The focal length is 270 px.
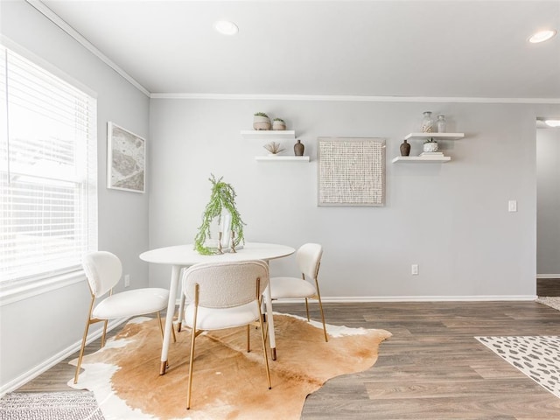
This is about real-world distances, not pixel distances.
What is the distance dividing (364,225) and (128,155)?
2.68m

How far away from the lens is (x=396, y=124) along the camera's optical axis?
326 cm

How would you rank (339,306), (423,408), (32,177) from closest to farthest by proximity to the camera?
1. (423,408)
2. (32,177)
3. (339,306)

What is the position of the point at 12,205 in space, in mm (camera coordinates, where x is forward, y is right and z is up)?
(1678, -1637, 29)

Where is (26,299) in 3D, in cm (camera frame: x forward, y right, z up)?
(174, -161, -57)

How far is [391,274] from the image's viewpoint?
325 centimetres

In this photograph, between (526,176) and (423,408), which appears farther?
(526,176)

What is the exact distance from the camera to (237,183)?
10.6 ft

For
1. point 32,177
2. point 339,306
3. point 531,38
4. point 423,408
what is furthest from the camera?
point 339,306

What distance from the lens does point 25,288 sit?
1.73 meters

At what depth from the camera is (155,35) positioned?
212 centimetres

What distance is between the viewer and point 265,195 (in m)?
3.22

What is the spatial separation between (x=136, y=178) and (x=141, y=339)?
1.58 m

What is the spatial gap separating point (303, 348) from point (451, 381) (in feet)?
3.24

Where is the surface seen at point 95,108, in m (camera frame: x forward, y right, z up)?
(2.37, -1.59, 0.87)

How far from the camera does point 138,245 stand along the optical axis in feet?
9.80

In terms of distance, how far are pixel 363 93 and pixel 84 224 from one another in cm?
310

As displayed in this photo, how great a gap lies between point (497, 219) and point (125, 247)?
420 centimetres

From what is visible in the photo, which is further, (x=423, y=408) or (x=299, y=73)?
(x=299, y=73)

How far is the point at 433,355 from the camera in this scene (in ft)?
6.70

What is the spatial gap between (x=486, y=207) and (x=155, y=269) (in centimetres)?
401

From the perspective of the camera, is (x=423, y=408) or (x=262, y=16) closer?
(x=423, y=408)

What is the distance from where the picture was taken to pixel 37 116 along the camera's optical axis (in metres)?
1.83
